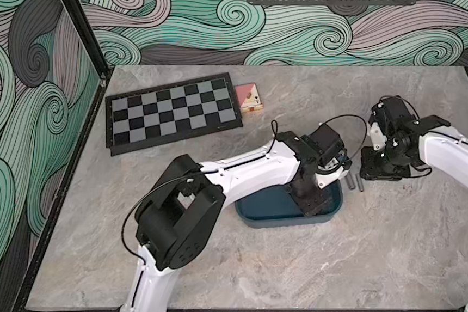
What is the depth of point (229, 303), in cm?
80.9
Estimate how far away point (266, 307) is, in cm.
80.3
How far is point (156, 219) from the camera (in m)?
0.527
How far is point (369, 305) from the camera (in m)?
0.806
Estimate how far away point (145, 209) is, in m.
0.538
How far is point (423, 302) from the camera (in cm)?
81.1
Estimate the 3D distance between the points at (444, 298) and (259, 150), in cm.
52.9
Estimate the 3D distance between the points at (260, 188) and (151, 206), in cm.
16.5
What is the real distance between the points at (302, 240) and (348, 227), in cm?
11.1
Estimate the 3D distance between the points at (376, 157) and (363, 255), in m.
0.227
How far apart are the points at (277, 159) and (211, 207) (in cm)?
16.6
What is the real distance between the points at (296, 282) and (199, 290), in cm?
20.3
